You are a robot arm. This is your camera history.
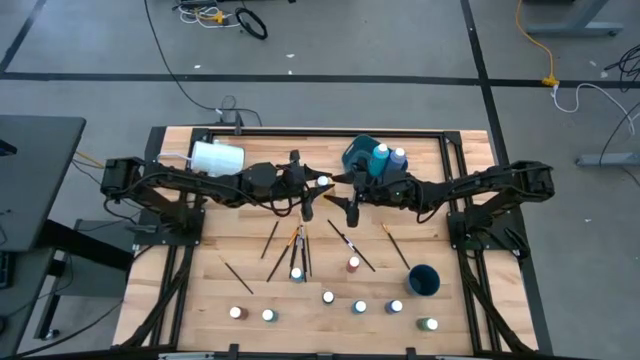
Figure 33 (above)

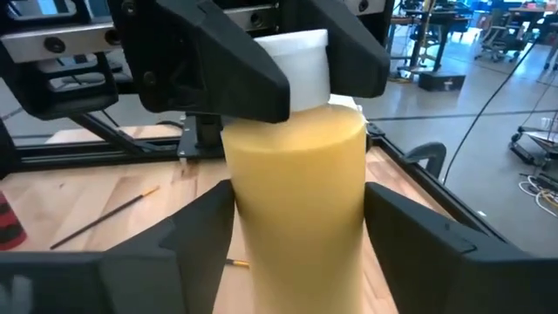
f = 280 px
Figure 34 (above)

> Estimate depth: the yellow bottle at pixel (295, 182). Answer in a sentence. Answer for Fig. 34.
It's 8.3 centimeters away.
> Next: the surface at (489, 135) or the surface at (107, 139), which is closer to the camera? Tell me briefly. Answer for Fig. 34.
the surface at (107, 139)
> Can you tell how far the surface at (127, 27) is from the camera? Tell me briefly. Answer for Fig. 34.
9.9 centimeters from the camera.
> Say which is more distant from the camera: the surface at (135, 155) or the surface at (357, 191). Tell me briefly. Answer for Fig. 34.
The surface at (135, 155), by depth.
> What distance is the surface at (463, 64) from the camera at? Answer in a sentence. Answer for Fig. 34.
It's roughly 482.1 centimeters from the lens.
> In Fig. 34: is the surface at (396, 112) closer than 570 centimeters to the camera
Yes.
